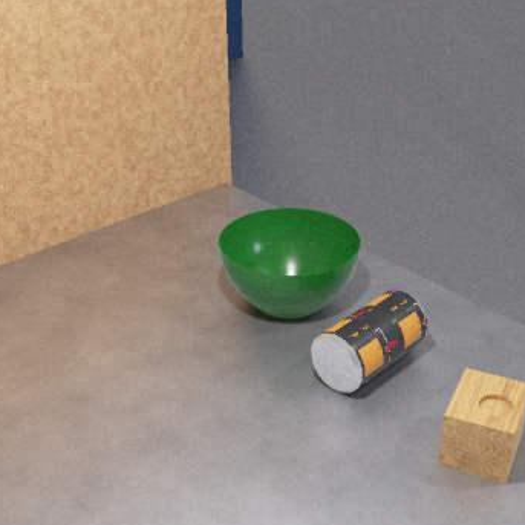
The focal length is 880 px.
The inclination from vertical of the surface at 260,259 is 35°.
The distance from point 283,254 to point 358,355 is 26 cm.
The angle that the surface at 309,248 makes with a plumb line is 29°.
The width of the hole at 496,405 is 3 cm.
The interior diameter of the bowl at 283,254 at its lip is 16 cm.
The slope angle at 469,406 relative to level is 0°.
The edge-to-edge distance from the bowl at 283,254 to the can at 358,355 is 4 cm.
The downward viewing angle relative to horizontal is 30°.
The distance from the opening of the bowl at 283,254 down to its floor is 8 cm.
